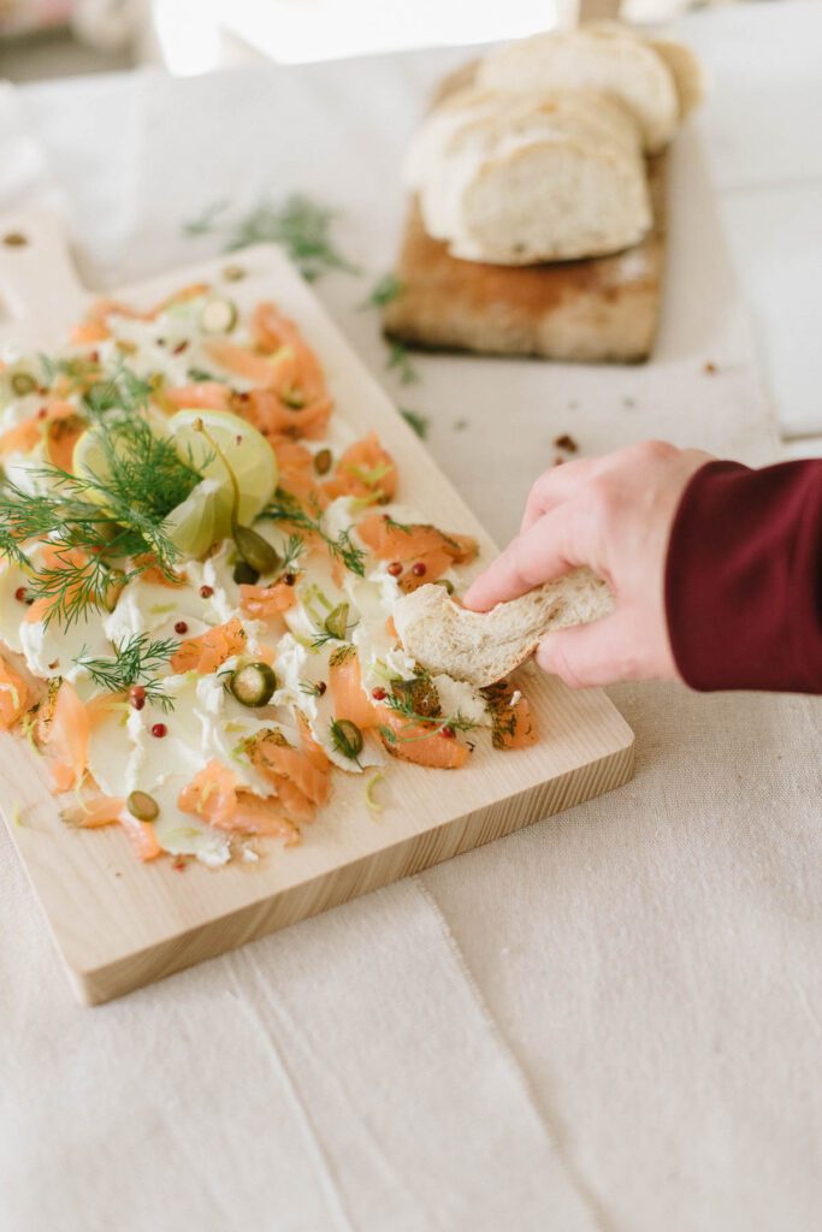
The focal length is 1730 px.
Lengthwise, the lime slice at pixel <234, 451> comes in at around 0.050 metres.
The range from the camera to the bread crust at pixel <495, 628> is 0.637 metres.
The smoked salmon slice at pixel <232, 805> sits 0.615 metres from the camera.
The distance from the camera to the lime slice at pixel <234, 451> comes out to 0.689 metres.
